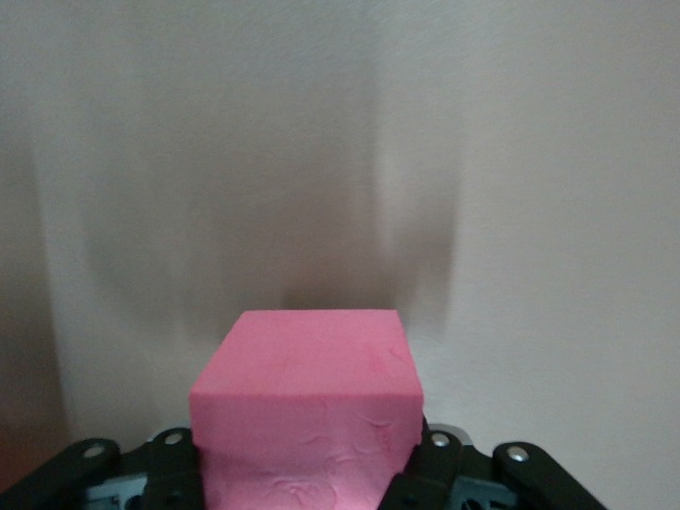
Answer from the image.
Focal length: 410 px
depth of the red foam cube located at (306, 410)
In millimetres, please.
=> 103
Compute the depth of the surface at (83, 67) in camera coordinates. In millimetres, please.
=> 145
From the camera, how far is the surface at (662, 45) in millimetres?
=> 147
Is the gap between the camera and the surface at (116, 257) smaller than 70 millimeters? Reply YES or NO.
=> NO
What's the camera's distance to the surface at (351, 208) in millimetres?
=> 159
Tell me the distance from the camera to the surface at (181, 50). In millimetres, please.
=> 144
